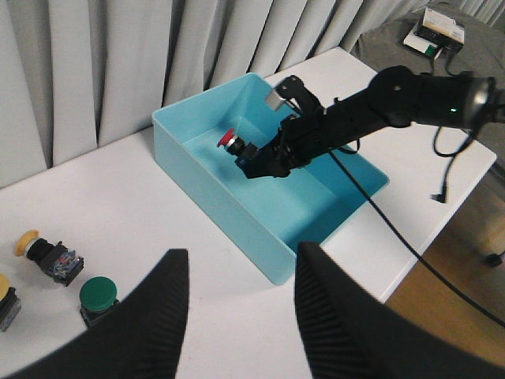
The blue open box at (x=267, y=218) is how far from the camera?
The depth is 25 inches.

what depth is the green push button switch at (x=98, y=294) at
Close to 17 inches.

